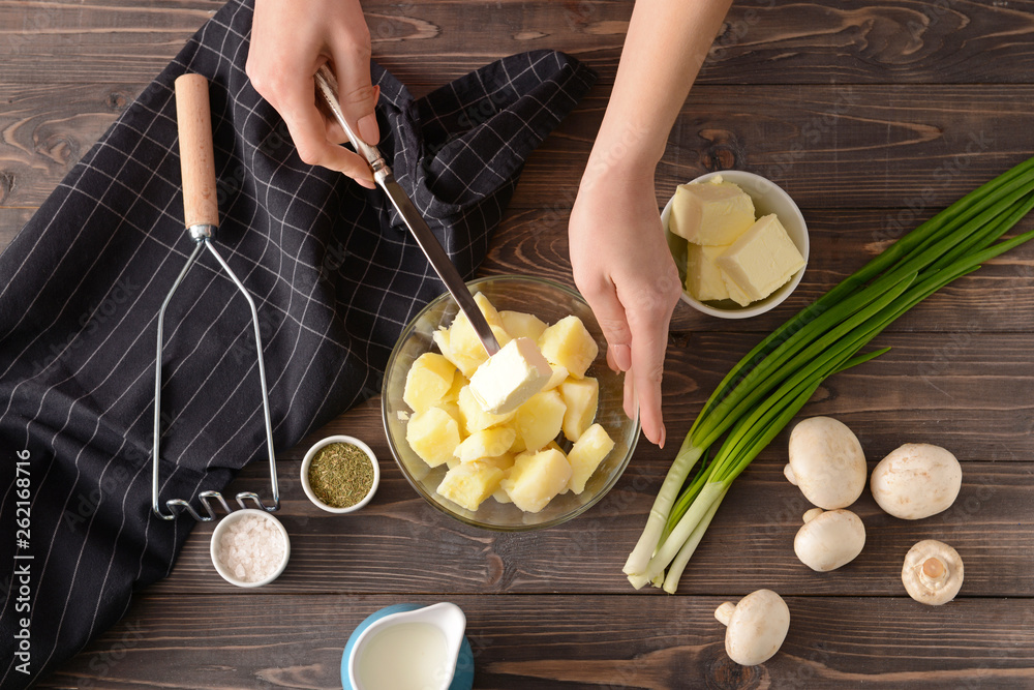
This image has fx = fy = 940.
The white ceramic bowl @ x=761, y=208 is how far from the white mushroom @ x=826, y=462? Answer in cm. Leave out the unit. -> 16.1
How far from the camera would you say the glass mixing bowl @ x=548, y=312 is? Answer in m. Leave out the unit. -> 0.592
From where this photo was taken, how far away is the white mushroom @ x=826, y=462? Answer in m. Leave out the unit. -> 0.567
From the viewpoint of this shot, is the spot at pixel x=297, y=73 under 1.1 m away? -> Yep.
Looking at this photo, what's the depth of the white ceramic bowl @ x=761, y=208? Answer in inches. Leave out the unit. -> 23.0
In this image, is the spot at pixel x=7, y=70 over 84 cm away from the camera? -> Nope.
